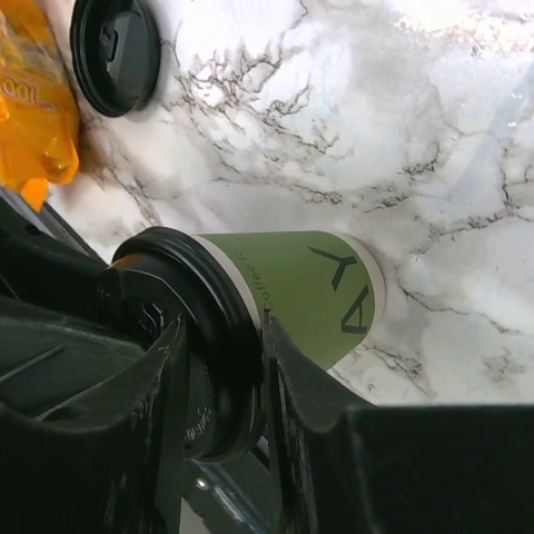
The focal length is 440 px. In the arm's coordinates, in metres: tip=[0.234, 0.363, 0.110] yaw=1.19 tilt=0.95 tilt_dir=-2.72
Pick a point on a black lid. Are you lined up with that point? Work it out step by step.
Black lid: pixel (114, 32)
Spot straight below the gripper: (291, 302)
Error right in the image ≈ -0.220 m
Error up in the image ≈ 0.143 m
Image right, in the arm's axes = (cos(yaw), sin(yaw)) = (cos(1.19), sin(1.19)) = (0.372, 0.928)
Image up, in the arm's axes = (-sin(yaw), cos(yaw)) = (-0.928, 0.372)
Move = error right × image right + error up × image up = -0.220 × (0.372, 0.928) + 0.143 × (-0.928, 0.372) = (-0.215, -0.151) m
Goal = tip + move = (0.234, 0.363) + (-0.215, -0.151) = (0.019, 0.212) m
Length of the move = √((-0.215)² + (-0.151)²) = 0.263 m
Lined up (within 0.02 m)? 0.263 ≥ 0.02, so no
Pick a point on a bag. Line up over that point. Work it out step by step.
Bag: pixel (19, 97)
Spot straight below the gripper: (291, 302)
Error right in the image ≈ -0.289 m
Error up in the image ≈ 0.101 m
Image right, in the arm's axes = (cos(yaw), sin(yaw)) = (cos(1.19), sin(1.19)) = (0.372, 0.928)
Image up, in the arm's axes = (-sin(yaw), cos(yaw)) = (-0.928, 0.372)
Move = error right × image right + error up × image up = -0.289 × (0.372, 0.928) + 0.101 × (-0.928, 0.372) = (-0.201, -0.231) m
Goal = tip + move = (0.234, 0.363) + (-0.201, -0.231) = (0.033, 0.132) m
Length of the move = √((-0.201)² + (-0.231)²) = 0.306 m
Lined up before the move (within 0.02 m)? 0.306 ≥ 0.02, so no
